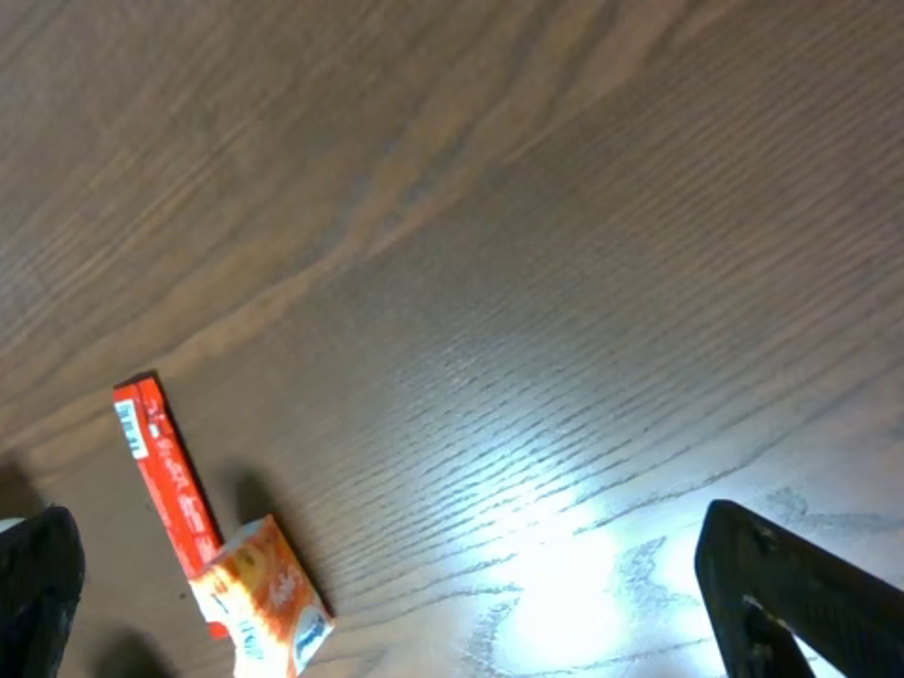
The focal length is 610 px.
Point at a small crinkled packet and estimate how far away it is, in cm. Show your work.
Position in the image: (257, 594)
Endpoints: (226, 626), (307, 579)
Apparent size = sqrt((307 - 226)^2 + (626 - 579)^2) = 94 px
Physical size: about 4.9 cm
Distance = focal length * physical size / apparent size = 610 * 4.9 / 94 = 31.8 cm
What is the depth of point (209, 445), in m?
0.338
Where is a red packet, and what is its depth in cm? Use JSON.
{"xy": [155, 443], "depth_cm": 33.7}
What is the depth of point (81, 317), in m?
0.344
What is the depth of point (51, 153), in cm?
32.6
